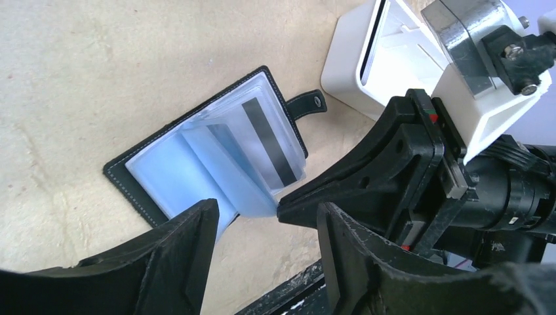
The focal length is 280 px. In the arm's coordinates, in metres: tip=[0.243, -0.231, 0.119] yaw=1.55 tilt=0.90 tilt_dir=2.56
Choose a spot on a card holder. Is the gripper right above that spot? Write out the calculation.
Card holder: pixel (226, 155)
Spot straight below the gripper: (203, 176)
Offset right in the image ≈ 0.012 m
Offset up in the image ≈ 0.018 m
Image right, in the arm's axes = (cos(yaw), sin(yaw)) = (cos(1.55), sin(1.55)) = (0.021, 1.000)
Image up, in the arm's axes = (-sin(yaw), cos(yaw)) = (-1.000, 0.021)
Move = offset right × image right + offset up × image up = 0.012 × (0.021, 1.000) + 0.018 × (-1.000, 0.021) = (-0.018, 0.012) m
Target = tip + move = (0.243, -0.231) + (-0.018, 0.012) = (0.225, -0.219) m
Length of the move = √((-0.018)² + 0.012²) = 0.022 m
Lined up (within 0.02 m)? 0.022 ≥ 0.02, so no
